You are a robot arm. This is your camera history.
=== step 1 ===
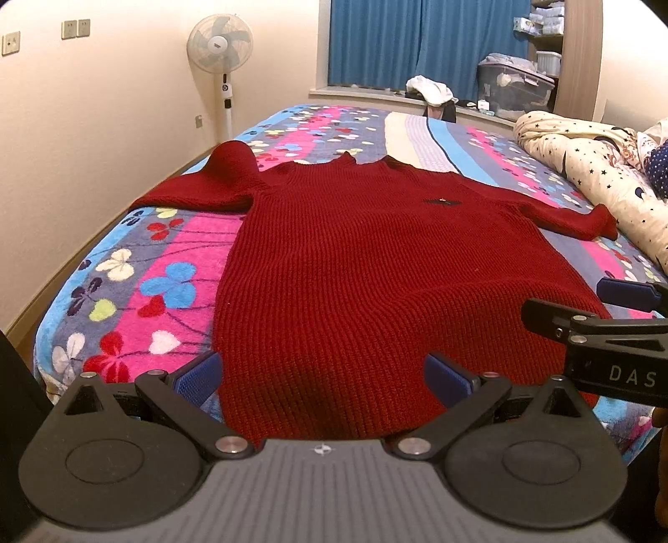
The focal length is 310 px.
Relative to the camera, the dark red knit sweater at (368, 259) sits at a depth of 0.334 meters.
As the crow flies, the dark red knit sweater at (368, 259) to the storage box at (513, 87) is 2.351 meters.
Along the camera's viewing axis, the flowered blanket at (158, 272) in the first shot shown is 0.327 meters out.
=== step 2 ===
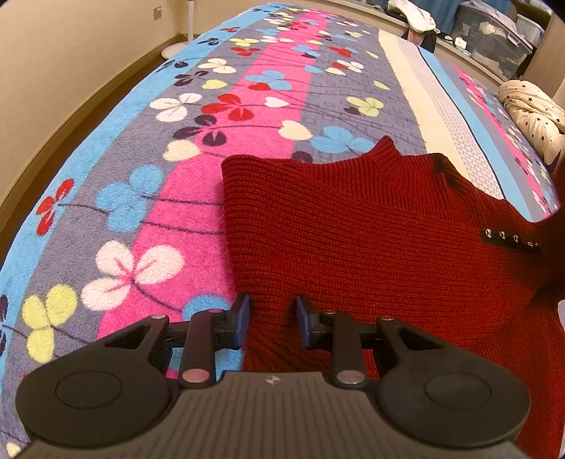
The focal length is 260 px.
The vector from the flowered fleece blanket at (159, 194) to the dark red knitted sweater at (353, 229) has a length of 0.170 meters.
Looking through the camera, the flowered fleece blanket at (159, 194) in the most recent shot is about 0.218 meters away.
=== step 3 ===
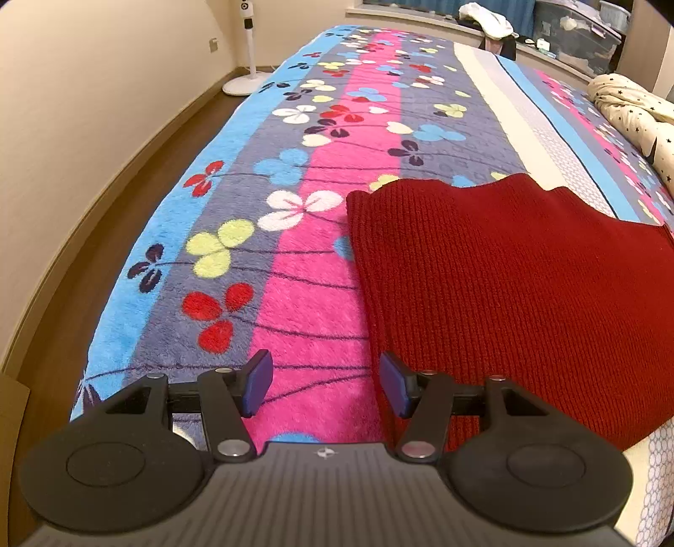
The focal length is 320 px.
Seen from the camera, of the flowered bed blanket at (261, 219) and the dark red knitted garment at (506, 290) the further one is the flowered bed blanket.
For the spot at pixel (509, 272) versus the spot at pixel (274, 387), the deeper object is the spot at pixel (509, 272).
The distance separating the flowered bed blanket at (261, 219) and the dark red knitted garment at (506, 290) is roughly 0.226 meters.
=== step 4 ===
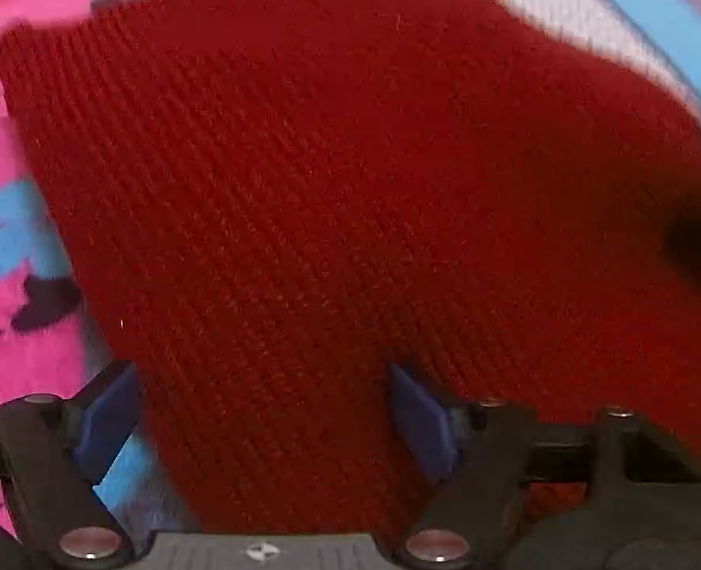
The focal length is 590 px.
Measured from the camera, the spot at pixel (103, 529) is 0.061 meters away.
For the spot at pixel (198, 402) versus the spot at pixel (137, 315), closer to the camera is the spot at pixel (198, 402).
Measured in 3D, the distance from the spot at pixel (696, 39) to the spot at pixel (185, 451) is 0.473 meters.
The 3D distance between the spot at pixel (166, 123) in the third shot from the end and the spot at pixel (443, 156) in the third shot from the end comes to 0.351 meters.
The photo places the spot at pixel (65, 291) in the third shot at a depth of 0.804 meters.
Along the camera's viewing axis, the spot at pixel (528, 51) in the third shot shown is 1.252 meters out.
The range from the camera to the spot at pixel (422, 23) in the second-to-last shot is 1.330 meters.
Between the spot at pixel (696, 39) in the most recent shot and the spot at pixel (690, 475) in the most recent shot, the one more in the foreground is the spot at pixel (690, 475) in the most recent shot.
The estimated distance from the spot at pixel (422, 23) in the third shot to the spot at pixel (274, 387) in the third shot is 2.050 meters.
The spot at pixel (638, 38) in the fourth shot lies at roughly 0.375 meters from the camera.
